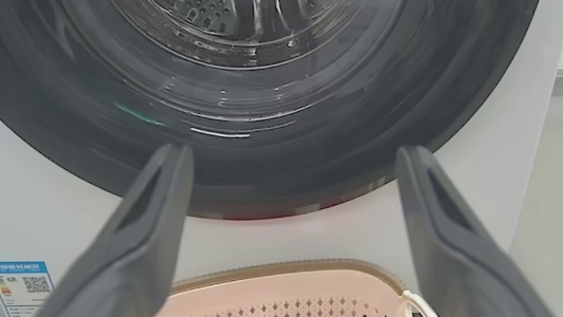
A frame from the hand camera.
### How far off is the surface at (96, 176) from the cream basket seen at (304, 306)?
~23.9 cm.

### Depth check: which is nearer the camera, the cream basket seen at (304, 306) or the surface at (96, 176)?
The surface at (96, 176).

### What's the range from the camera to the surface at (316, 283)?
~52.9 cm.

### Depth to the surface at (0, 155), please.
~48.3 cm.

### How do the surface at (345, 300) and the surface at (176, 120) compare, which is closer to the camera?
The surface at (176, 120).

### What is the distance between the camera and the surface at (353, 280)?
~51.3 cm.

